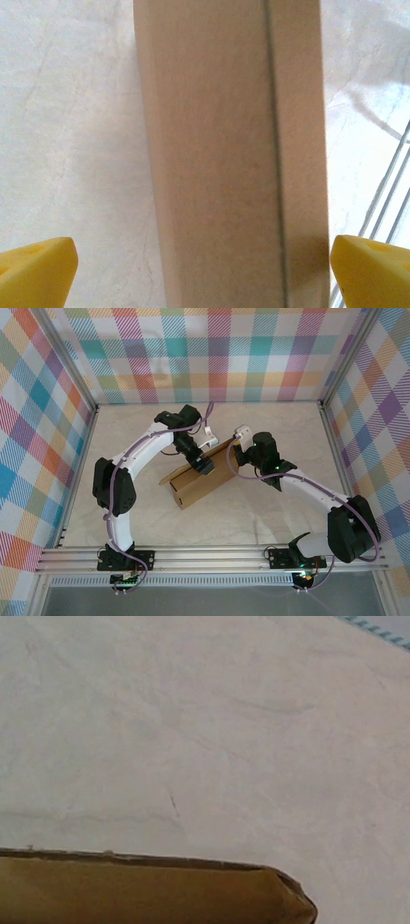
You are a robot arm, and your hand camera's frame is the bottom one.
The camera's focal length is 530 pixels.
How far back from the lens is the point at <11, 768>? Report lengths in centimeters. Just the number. 36.0
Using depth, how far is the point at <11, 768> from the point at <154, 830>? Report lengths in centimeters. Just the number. 10.5
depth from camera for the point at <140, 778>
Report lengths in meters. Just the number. 0.357
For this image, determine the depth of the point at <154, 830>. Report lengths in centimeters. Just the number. 33.0
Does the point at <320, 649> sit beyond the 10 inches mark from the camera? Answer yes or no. yes
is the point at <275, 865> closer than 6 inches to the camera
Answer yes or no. no
